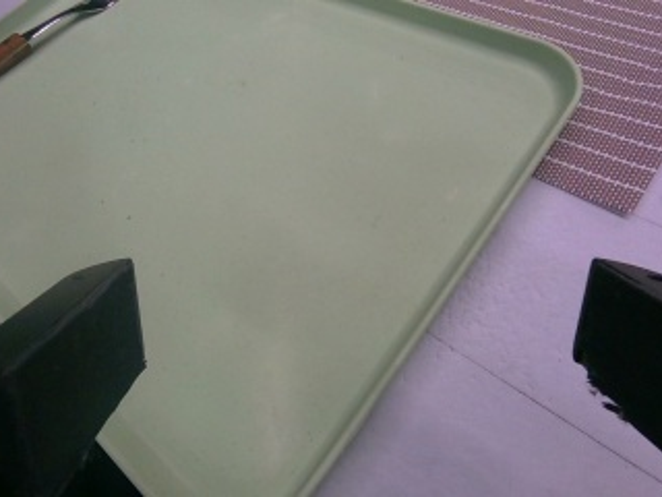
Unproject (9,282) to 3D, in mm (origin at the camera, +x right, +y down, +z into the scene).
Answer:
(-163, 17, 221)

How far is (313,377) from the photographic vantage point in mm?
176

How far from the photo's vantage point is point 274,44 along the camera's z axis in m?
0.278

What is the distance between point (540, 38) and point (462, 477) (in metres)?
0.227

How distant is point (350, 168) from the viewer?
8.78 inches

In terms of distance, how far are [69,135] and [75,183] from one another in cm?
4.1

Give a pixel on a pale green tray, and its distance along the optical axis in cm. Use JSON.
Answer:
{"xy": [272, 187], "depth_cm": 22.5}

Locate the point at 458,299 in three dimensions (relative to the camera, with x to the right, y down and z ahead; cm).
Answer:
(5.2, 2.1, 18.7)

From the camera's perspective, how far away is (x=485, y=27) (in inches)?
9.56

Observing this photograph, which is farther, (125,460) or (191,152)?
(191,152)

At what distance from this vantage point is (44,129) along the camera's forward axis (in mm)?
273

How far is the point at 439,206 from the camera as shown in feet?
0.674

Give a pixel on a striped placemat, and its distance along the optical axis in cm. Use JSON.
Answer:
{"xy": [642, 94], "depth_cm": 22.2}

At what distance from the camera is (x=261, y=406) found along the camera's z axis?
174 mm

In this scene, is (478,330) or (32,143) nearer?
(478,330)

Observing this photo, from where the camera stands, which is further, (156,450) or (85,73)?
(85,73)

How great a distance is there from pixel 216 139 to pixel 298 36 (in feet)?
0.292

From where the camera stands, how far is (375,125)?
23.4 centimetres
